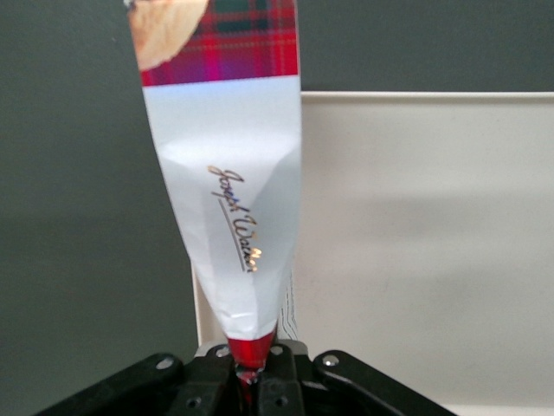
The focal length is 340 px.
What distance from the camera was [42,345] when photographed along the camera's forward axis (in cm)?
29.3

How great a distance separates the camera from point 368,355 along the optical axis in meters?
0.287

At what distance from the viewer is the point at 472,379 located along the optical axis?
11.53 inches

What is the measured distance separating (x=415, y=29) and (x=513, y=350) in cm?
26.9

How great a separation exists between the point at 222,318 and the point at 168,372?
0.023 metres

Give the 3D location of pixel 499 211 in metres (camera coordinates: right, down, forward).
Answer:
(0.162, -0.001, 0.246)

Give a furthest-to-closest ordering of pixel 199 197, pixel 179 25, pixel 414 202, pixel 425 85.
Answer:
pixel 414 202
pixel 425 85
pixel 199 197
pixel 179 25

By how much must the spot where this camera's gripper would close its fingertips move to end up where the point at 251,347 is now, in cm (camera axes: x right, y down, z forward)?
(0.3, -0.7, -4.9)

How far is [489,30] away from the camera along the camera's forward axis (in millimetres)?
211

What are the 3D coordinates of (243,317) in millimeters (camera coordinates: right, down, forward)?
(-12, 35, 113)

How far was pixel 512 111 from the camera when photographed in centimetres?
22.5

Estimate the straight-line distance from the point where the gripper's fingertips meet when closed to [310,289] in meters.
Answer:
0.112

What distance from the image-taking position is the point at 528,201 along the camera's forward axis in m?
0.243

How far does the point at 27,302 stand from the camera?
27.9cm

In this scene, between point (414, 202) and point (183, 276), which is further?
point (183, 276)

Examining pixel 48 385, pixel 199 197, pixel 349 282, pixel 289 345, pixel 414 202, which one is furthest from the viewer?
pixel 48 385

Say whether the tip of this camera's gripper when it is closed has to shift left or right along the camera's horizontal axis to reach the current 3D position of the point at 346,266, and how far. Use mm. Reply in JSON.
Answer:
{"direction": "right", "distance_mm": 64}

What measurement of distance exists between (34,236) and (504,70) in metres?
0.358

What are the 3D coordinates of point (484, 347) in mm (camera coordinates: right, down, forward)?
(174, 115, 283)

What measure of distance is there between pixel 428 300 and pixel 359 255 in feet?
0.232

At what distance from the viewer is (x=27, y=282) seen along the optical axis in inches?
10.73

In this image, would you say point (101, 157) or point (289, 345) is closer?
point (289, 345)

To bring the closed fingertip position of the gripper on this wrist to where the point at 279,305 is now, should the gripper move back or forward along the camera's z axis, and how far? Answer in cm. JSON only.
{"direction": "back", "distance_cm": 4.6}

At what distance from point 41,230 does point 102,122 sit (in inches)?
4.01

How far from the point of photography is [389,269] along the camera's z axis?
0.262 m

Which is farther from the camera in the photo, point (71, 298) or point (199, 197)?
point (71, 298)

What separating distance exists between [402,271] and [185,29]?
0.773ft
